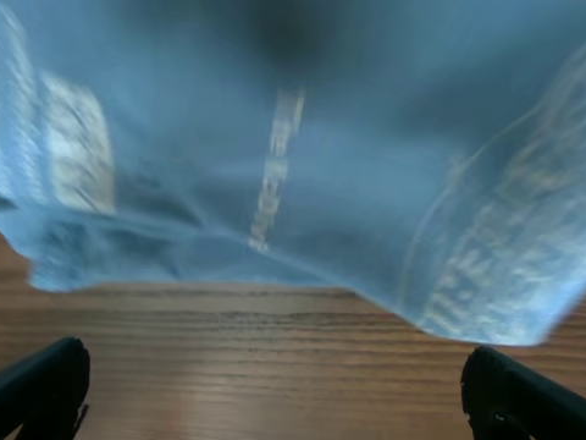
**Question:** What's the camera's distance to the point at column 302, row 312? Use cm. Answer in a sentence.
**Answer:** The point at column 302, row 312 appears at a camera distance of 17.8cm.

**Question:** What's the camera's distance to the point at column 45, row 106? Use cm. Answer in a sentence.
**Answer:** The point at column 45, row 106 appears at a camera distance of 12.6cm.

**Question:** What's the camera's distance to the point at column 543, row 73? Use cm. Answer in a sentence.
**Answer:** The point at column 543, row 73 appears at a camera distance of 12.9cm.

**Question:** What's the camera's distance to the point at column 575, row 318? Use cm. Answer in a sentence.
**Answer:** The point at column 575, row 318 appears at a camera distance of 18.6cm.

